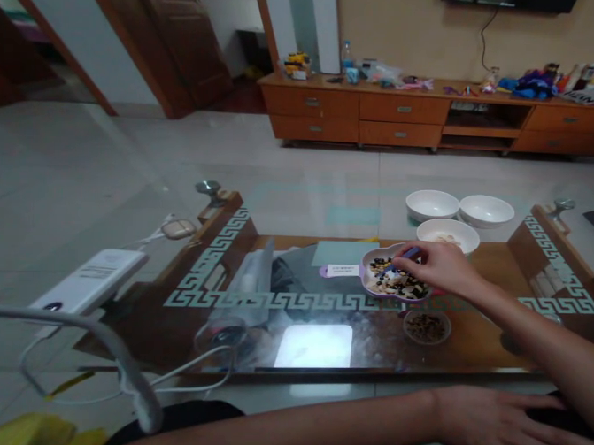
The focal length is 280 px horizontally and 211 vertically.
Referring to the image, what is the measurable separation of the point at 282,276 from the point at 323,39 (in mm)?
1861

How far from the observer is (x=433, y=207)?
0.56m

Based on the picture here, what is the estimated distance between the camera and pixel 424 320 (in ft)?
2.20

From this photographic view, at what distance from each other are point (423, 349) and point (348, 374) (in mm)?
211

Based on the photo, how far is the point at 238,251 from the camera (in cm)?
96.8

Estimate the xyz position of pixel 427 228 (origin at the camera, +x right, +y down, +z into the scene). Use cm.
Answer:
(25.2, 1.7, 50.2)

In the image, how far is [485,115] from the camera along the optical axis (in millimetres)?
1730

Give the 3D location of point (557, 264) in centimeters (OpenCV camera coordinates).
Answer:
(49.4, 11.2, 40.8)

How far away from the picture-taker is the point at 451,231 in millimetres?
487

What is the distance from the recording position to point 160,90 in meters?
2.41

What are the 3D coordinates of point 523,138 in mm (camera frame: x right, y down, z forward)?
(1447, -756, 1453)

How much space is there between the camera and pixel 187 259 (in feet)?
2.40

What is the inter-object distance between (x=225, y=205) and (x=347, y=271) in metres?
0.52

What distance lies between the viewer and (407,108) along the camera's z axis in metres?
1.45

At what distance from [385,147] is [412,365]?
164.1cm

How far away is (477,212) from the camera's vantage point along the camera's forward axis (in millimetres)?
535
